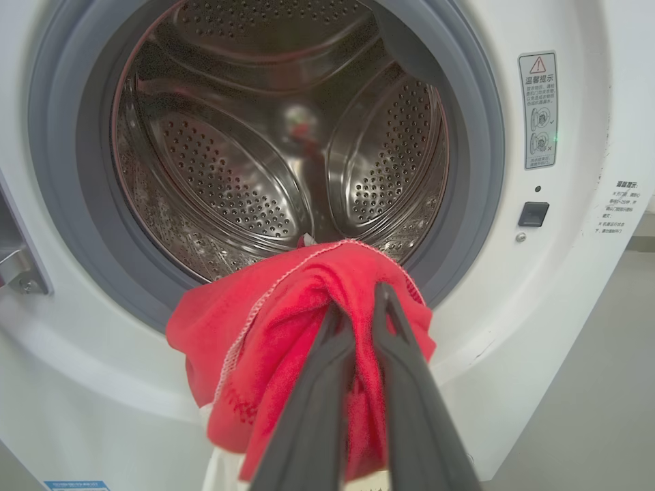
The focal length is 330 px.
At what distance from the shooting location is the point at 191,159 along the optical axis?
613 mm

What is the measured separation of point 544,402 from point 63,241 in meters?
0.810

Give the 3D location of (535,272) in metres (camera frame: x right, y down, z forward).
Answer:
(0.196, 0.025, 0.290)

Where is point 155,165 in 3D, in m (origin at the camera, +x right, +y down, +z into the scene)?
(-0.291, -0.136, 0.602)

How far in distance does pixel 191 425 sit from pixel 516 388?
0.360m

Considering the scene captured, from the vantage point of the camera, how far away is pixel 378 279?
100 millimetres

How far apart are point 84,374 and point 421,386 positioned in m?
0.350

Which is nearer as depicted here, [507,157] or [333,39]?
[507,157]

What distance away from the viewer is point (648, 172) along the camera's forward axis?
231 mm

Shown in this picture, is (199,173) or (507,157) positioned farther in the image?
(199,173)

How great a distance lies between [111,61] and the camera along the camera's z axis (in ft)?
0.792

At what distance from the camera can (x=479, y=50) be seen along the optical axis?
205 mm

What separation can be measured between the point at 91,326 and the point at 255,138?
1.276 ft

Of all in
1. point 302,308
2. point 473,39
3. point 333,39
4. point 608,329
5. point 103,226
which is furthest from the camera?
point 608,329

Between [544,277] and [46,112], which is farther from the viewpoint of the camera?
[544,277]

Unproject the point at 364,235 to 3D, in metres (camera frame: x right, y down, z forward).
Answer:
(0.076, -0.019, 0.659)

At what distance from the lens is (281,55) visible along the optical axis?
52.3 cm

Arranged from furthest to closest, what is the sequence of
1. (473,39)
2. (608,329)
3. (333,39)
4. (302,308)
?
(608,329) > (333,39) > (473,39) > (302,308)

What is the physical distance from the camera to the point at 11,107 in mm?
216

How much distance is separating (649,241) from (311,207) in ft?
4.883

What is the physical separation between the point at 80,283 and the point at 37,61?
0.158 metres

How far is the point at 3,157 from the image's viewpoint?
0.229 metres

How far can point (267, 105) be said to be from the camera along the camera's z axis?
0.559m
